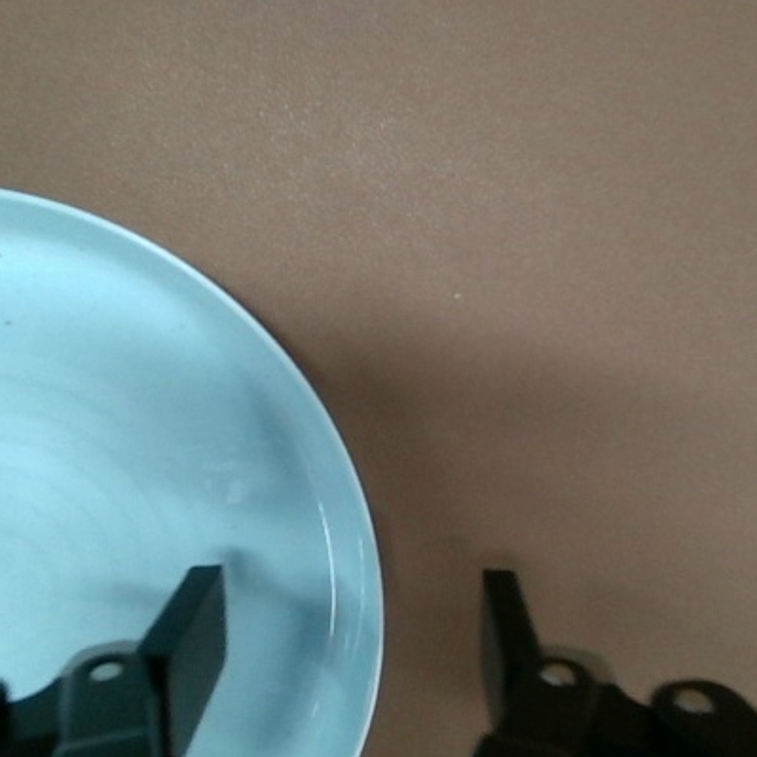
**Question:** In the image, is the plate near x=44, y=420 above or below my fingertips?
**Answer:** above

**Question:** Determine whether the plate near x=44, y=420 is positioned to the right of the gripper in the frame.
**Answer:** no

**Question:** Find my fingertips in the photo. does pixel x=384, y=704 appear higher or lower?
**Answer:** lower

